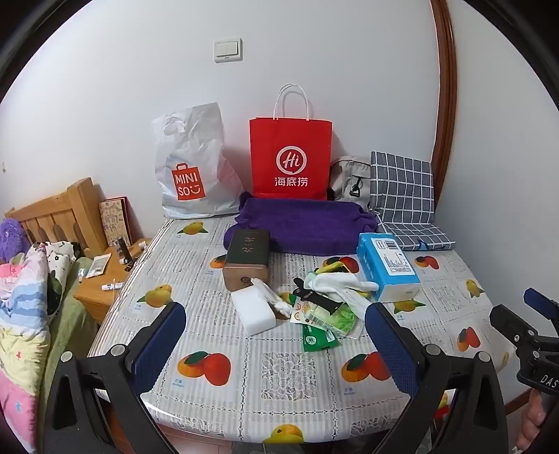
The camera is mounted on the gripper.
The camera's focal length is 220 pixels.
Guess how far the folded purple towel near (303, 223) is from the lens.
About 58.1 cm from the camera.
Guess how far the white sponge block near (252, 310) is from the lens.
About 32.0 cm from the camera.
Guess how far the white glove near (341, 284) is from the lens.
About 32.4 cm from the camera.
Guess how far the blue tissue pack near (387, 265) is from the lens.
About 36.6 cm from the camera.
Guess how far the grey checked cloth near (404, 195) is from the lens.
About 56.1 cm from the camera.
